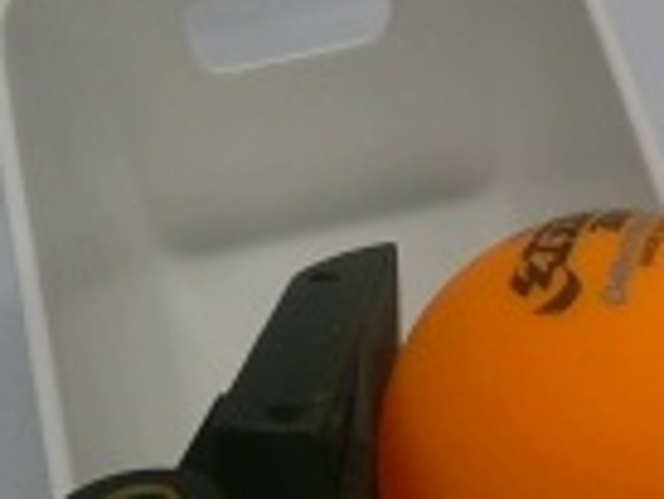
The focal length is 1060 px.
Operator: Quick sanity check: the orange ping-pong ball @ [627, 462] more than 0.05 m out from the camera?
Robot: yes
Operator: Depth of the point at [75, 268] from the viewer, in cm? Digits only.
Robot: 18.6
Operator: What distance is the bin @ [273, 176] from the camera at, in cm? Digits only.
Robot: 25.3
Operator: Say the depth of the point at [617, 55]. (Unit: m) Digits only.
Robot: 0.168
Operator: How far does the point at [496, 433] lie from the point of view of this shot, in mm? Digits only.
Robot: 78
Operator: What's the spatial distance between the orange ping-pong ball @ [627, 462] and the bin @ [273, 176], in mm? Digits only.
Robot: 185
